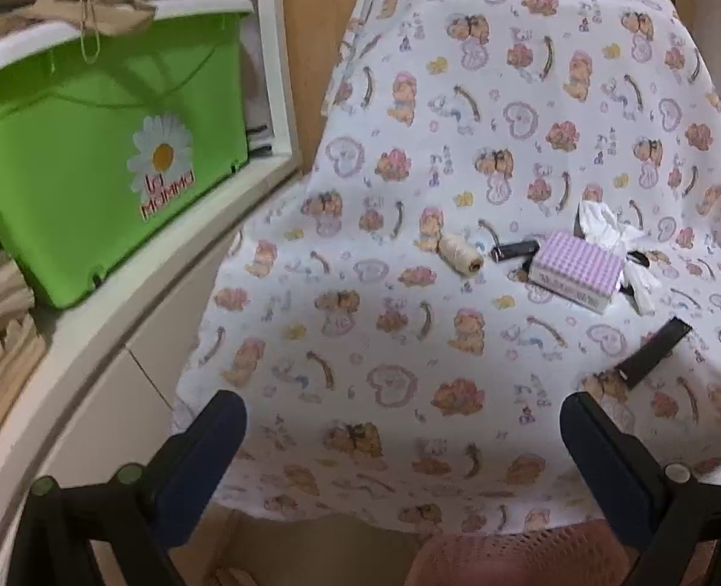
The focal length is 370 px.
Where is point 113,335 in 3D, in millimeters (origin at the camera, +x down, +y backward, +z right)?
(41, -300, -240)

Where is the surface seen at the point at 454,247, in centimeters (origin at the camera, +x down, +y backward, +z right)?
(-4.1, -32.0, 8.3)

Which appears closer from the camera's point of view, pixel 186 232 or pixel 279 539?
pixel 186 232

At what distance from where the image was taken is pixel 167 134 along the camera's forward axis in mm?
371

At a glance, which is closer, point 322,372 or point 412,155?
point 322,372

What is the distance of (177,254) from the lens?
37.7 cm

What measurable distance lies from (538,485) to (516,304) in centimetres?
14.4

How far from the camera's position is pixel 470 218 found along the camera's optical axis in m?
0.34

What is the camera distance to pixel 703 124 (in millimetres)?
222

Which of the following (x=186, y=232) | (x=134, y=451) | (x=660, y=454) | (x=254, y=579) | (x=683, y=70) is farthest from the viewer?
(x=254, y=579)

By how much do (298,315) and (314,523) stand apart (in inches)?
16.89

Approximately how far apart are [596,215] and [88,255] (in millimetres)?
517

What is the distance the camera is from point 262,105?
1.778 ft

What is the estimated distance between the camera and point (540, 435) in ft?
0.62

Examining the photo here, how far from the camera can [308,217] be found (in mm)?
336

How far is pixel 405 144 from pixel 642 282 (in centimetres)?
24.7

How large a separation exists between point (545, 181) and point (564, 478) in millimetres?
264

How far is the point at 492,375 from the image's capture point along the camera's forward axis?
23.0 centimetres

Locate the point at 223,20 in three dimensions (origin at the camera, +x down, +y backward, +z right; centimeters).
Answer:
(-35.8, -37.4, -19.6)

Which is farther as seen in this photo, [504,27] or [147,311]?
[147,311]

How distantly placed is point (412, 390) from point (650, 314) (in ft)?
0.71

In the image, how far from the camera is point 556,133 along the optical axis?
28.4 centimetres

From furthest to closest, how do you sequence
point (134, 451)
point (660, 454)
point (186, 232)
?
1. point (186, 232)
2. point (134, 451)
3. point (660, 454)
